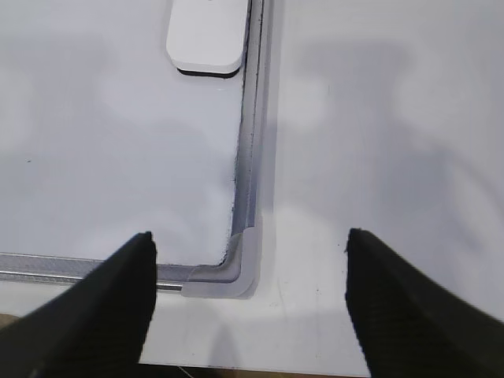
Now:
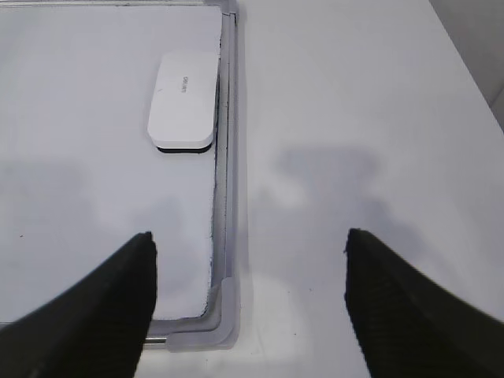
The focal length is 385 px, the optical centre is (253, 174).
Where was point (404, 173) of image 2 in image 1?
[462, 117]
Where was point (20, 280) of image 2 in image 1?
[32, 211]
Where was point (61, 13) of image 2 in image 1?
out of view
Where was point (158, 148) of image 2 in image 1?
[178, 69]
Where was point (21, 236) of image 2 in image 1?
[31, 162]
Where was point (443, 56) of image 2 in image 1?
out of view
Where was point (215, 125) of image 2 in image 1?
[245, 44]
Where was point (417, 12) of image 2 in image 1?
out of view
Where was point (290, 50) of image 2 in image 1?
out of view
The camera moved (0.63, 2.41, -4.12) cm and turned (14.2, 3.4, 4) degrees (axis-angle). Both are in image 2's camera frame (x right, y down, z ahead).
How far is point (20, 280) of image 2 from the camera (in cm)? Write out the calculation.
Same point in image 1: (32, 211)
Lens distortion: small
Corrected for the turn = (32, 211) rotated by (-14.2, -3.4, -4) degrees = (-8, 334)
Shift in y = 334 - 280 = 54 px
Pixels from centre = 334 - 174 = 160 px
Depth = (focal length * move down - pixels from centre * move ahead) / shift = (385 * 2.41 - 160 * (-4.12)) / 54 = (927.85 - (-659.2)) / 54 = 1587.05 / 54 = 29.4 cm
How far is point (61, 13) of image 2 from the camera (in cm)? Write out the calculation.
Same point in image 1: out of view, so can't triangulate
Estimated depth: about 51.3 cm
